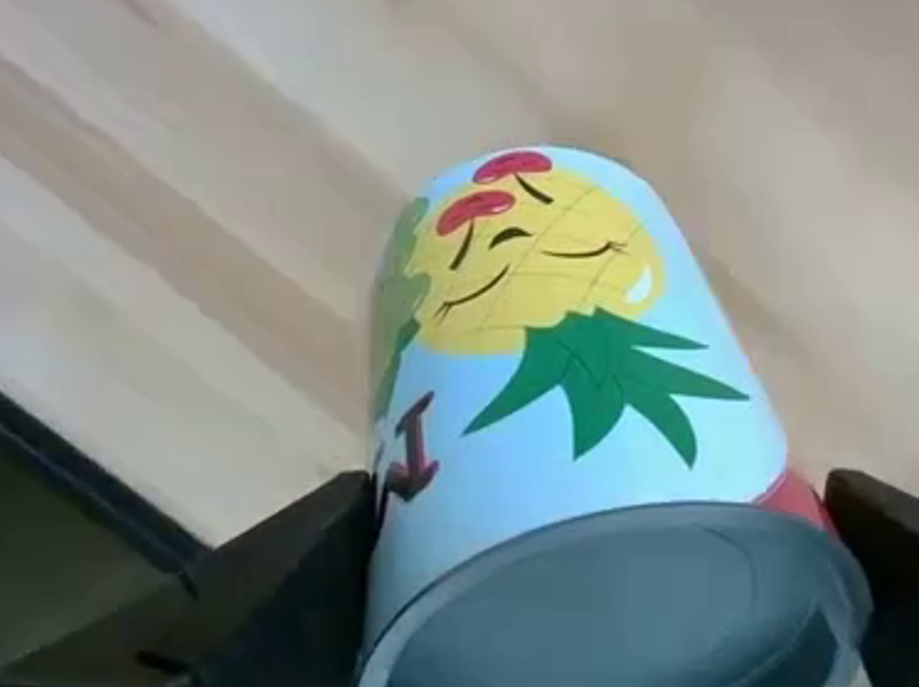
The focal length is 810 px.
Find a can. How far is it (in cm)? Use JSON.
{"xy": [619, 594], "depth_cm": 10.0}
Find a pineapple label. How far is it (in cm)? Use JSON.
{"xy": [570, 405], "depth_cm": 9.0}
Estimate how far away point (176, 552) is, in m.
0.30
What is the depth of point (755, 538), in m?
0.10
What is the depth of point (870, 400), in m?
0.24
